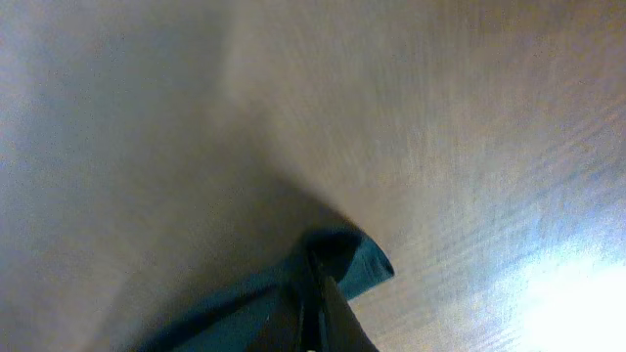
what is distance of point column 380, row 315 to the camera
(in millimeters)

Roughly 175 millimeters

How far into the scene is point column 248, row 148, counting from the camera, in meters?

Roughly 0.199 meters

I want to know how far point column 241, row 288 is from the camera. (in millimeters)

Roughly 197 millimeters

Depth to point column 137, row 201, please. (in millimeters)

Roughly 220 millimeters

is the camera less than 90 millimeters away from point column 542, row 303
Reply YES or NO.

NO

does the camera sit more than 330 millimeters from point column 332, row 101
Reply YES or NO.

NO

